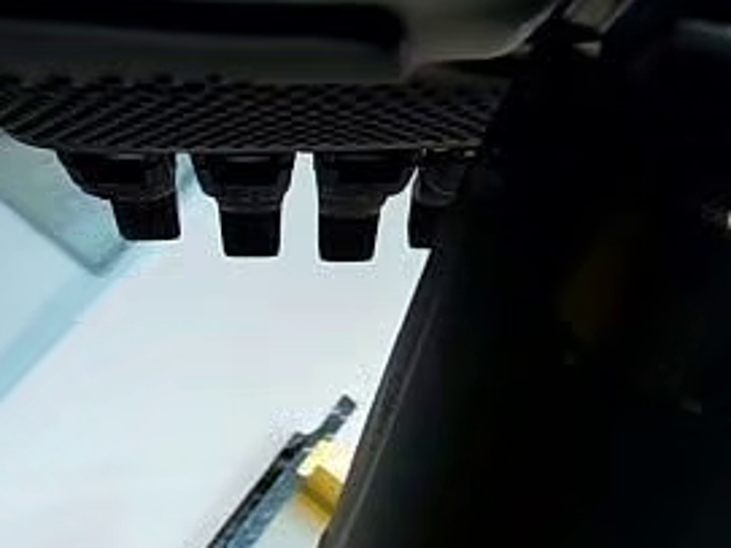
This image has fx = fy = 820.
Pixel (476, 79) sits 7.0 centimeters from the camera.
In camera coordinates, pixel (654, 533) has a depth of 6.7 centimeters.
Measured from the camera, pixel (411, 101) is 7.4 centimeters away.
